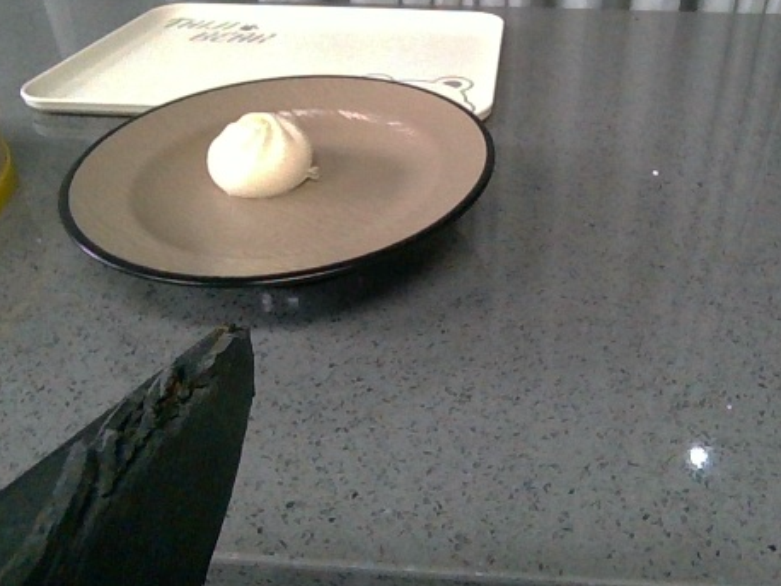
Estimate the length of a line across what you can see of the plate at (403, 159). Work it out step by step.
True size: about 21.7 cm
Opposite edges: (61, 186), (489, 175)
Size in pixels = sqrt((489 - 61)^2 + (186 - 175)^2) = 428 px
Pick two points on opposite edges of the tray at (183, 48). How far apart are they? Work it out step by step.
True size: about 38.3 cm
Opposite edges: (67, 58), (499, 62)
Size in pixels = sqrt((499 - 67)^2 + (62 - 58)^2) = 432 px
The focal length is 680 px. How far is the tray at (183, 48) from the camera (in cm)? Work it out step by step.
Depth = focal length * true size / size in pixels = 680 * 38.3 / 432 = 60.3 cm
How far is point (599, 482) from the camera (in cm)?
24.9
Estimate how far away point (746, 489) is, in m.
0.246
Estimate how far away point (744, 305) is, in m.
0.335
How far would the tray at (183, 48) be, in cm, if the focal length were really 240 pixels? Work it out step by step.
Depth = focal length * true size / size in pixels = 240 * 38.3 / 432 = 21.3 cm
